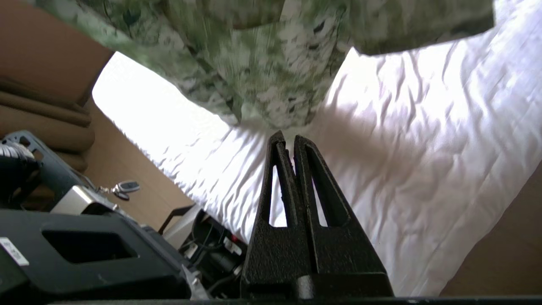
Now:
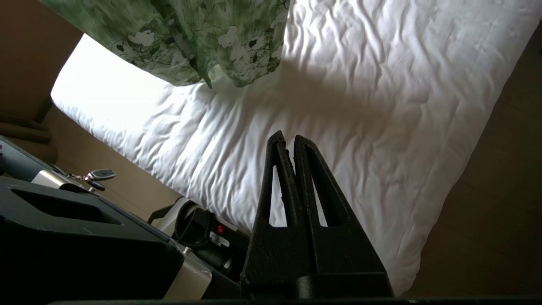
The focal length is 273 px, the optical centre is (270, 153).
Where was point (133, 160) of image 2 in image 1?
[159, 166]
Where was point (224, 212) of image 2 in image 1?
[238, 231]
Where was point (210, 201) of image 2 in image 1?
[226, 219]
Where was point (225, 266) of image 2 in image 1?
[235, 272]
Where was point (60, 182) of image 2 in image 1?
[89, 199]
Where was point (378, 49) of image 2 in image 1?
[416, 88]
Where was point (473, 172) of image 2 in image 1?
[506, 215]
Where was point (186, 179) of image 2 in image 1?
[206, 194]
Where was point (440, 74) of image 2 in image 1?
[480, 125]
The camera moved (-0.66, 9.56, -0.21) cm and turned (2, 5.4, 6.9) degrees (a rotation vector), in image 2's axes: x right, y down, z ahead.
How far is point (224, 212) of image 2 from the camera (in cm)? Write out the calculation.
Same point in image 1: (238, 231)
Lens distortion: small
Without the rotation = (238, 231) rotated by (-2, -5.4, -6.9) degrees = (222, 248)
Shift in y = 248 - 212 = 36 px
Pixels from centre = 248 - 153 = 95 px
Depth = (focal length * move down - pixels from centre * move ahead) / shift = (273 * 9.56 - 95 * (-0.21)) / 36 = (2609.88 - (-19.95)) / 36 = 2629.83 / 36 = 73.1 cm
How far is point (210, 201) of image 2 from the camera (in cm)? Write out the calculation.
Same point in image 1: (226, 219)
Lens distortion: small
Without the rotation = (226, 219) rotated by (-2, -5.4, -6.9) degrees = (208, 237)
Shift in y = 237 - 201 = 36 px
Pixels from centre = 237 - 153 = 84 px
Depth = (focal length * move down - pixels from centre * move ahead) / shift = (273 * 9.56 - 84 * (-0.21)) / 36 = (2609.88 - (-17.64)) / 36 = 2627.52 / 36 = 73.0 cm
